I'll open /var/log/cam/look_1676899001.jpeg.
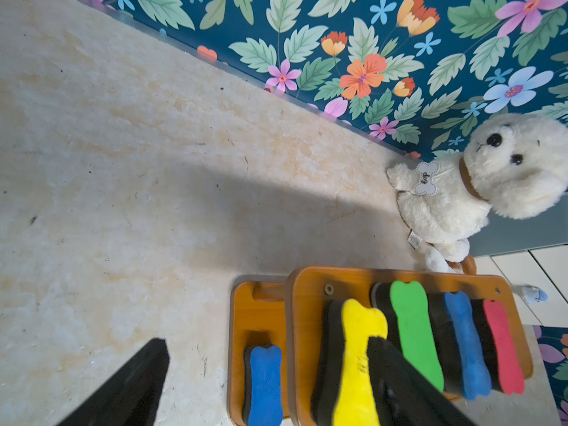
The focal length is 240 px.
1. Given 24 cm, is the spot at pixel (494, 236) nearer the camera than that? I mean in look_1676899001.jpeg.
No.
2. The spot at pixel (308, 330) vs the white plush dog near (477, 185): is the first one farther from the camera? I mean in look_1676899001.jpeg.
No.
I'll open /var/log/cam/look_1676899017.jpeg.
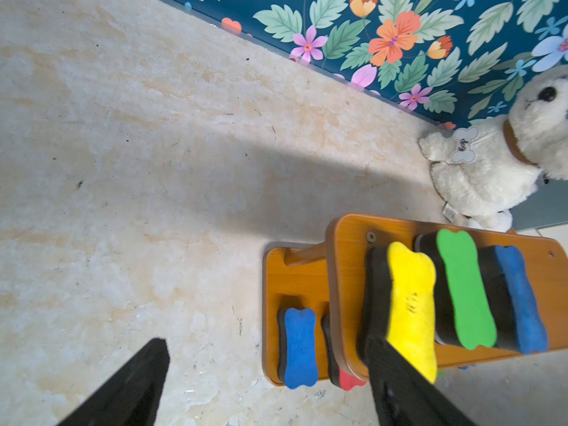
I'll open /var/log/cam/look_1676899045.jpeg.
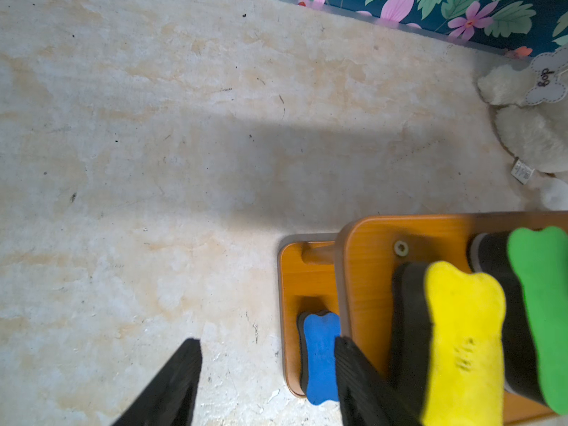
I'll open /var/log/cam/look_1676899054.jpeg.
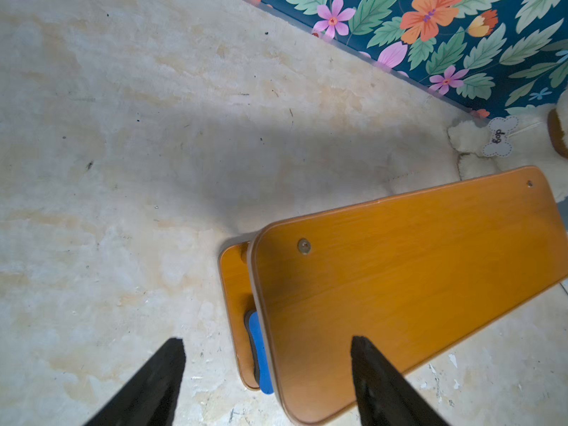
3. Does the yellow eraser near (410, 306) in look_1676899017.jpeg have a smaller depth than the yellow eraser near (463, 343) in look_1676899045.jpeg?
No.
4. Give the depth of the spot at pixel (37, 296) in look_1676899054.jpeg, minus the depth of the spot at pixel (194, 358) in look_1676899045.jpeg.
10.5 cm.
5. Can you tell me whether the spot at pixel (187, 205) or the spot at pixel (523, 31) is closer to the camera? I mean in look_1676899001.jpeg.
The spot at pixel (187, 205).
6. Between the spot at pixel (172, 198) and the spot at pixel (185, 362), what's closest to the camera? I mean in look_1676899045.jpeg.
The spot at pixel (185, 362).
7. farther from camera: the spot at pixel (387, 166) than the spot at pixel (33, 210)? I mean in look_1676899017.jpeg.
Yes.
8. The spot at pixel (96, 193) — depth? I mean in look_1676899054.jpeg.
Roughly 22.0 cm.
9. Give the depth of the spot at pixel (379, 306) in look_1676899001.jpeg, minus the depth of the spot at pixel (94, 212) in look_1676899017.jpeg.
-4.7 cm.
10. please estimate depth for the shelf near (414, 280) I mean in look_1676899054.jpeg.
Roughly 15.9 cm.
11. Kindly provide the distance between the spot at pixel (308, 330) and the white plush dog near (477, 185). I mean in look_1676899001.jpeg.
Roughly 37.1 cm.
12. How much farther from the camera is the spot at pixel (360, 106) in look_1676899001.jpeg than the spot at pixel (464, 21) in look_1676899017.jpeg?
10.4 cm.
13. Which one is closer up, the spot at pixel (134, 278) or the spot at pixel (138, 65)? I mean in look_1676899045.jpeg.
The spot at pixel (134, 278).
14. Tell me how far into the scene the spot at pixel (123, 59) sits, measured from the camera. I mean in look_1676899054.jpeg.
Roughly 25.6 cm.
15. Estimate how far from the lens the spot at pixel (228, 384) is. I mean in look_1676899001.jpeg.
Roughly 24.7 cm.
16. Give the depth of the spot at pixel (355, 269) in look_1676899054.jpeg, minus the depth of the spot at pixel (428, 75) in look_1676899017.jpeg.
-31.6 cm.
